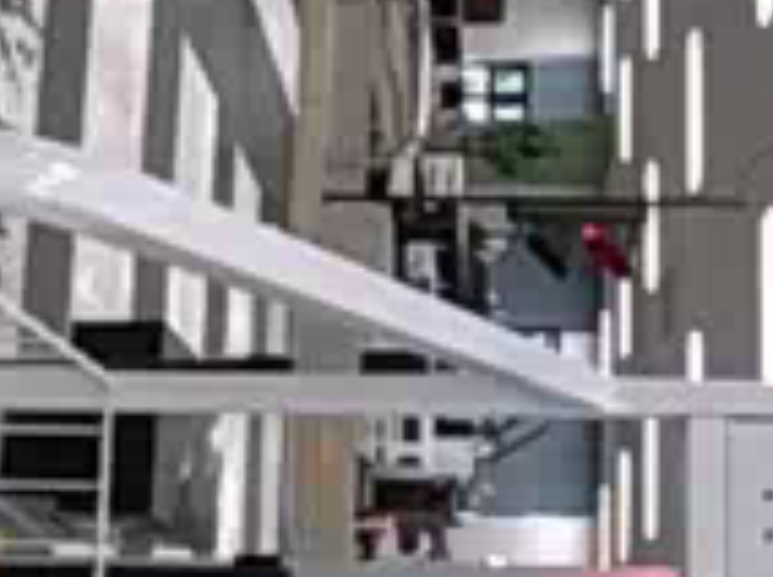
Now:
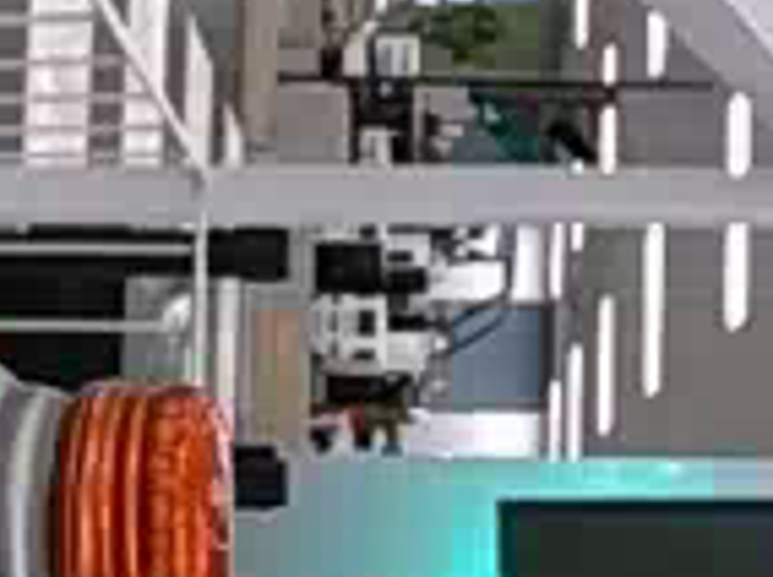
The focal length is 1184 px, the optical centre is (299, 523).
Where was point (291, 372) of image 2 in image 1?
[335, 479]
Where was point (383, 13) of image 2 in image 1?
[427, 134]
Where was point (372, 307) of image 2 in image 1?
[417, 414]
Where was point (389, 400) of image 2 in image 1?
[435, 504]
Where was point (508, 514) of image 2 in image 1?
out of view
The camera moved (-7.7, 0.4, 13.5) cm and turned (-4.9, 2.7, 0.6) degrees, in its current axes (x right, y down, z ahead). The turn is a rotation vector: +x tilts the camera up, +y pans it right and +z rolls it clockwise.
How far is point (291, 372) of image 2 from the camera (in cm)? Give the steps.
In image 1: (335, 479)
Lens distortion: small
With the camera's turn undone = (335, 479) rotated by (4.9, -2.7, -0.6) degrees = (278, 377)
Disparity in x = 278 - 291 = -13 px
Pixels from centre = 278 - 299 = -21 px
Depth = (focal length × move right - pixels from centre × move ahead) / disparity = (1184 × (-7.7) - (-21) × 13.5) / (-13) = (-9116.8 - (-283.5)) / (-13) = -8833.3 / (-13) = 679.5 cm
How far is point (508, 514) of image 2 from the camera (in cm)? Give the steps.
In image 1: out of view, so can't triangulate
Depth by eye ≈ 136.6 cm
